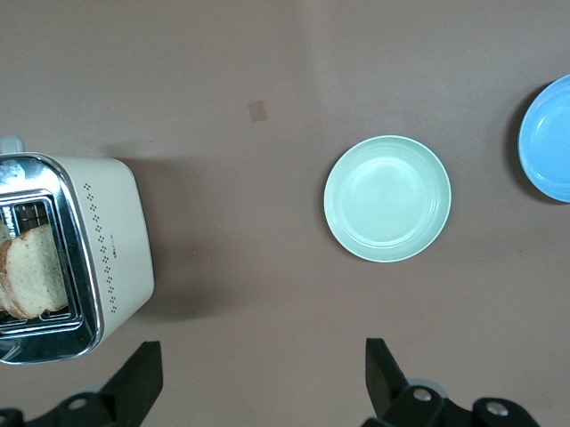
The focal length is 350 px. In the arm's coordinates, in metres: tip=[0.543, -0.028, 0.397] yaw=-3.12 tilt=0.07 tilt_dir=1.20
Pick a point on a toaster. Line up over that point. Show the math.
Toaster: pixel (85, 197)
Spot straight below the gripper: (288, 218)
Gap right in the picture ≈ -0.234 m
Gap up in the picture ≈ 0.053 m
Picture right, in the arm's axes = (cos(yaw), sin(yaw)) = (cos(-3.12), sin(-3.12)) = (-1.000, -0.022)
Picture up, in the arm's axes = (-sin(yaw), cos(yaw)) = (0.022, -1.000)
Move = gap right × picture right + gap up × picture up = -0.234 × (-1.000, -0.022) + 0.053 × (0.022, -1.000) = (0.235, -0.048) m
Goal = tip + move = (0.543, -0.028) + (0.235, -0.048) = (0.778, -0.076) m
Length of the move = √(0.235² + (-0.048)²) = 0.240 m
Lined up before moving (within 0.02 m)? 0.240 ≥ 0.02, so no
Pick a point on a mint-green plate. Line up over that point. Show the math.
Mint-green plate: pixel (388, 187)
Spot straight below the gripper: (288, 218)
Gap right in the picture ≈ 0.162 m
Gap up in the picture ≈ 0.049 m
Picture right, in the arm's axes = (cos(yaw), sin(yaw)) = (cos(-3.12), sin(-3.12)) = (-1.000, -0.022)
Picture up, in the arm's axes = (-sin(yaw), cos(yaw)) = (0.022, -1.000)
Move = gap right × picture right + gap up × picture up = 0.162 × (-1.000, -0.022) + 0.049 × (0.022, -1.000) = (-0.161, -0.053) m
Goal = tip + move = (0.543, -0.028) + (-0.161, -0.053) = (0.382, -0.081) m
Length of the move = √((-0.161)² + (-0.053)²) = 0.169 m
Lined up before moving (within 0.02 m)? 0.169 ≥ 0.02, so no
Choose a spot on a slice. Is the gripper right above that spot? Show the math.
Slice: pixel (32, 284)
Spot straight below the gripper: (288, 218)
Gap right in the picture ≈ -0.278 m
Gap up in the picture ≈ -0.038 m
Picture right, in the arm's axes = (cos(yaw), sin(yaw)) = (cos(-3.12), sin(-3.12)) = (-1.000, -0.022)
Picture up, in the arm's axes = (-sin(yaw), cos(yaw)) = (0.022, -1.000)
Move = gap right × picture right + gap up × picture up = -0.278 × (-1.000, -0.022) + (-0.038) × (0.022, -1.000) = (0.277, 0.044) m
Goal = tip + move = (0.543, -0.028) + (0.277, 0.044) = (0.820, 0.016) m
Length of the move = √(0.277² + 0.044²) = 0.280 m
Lined up (within 0.02 m)? 0.280 ≥ 0.02, so no
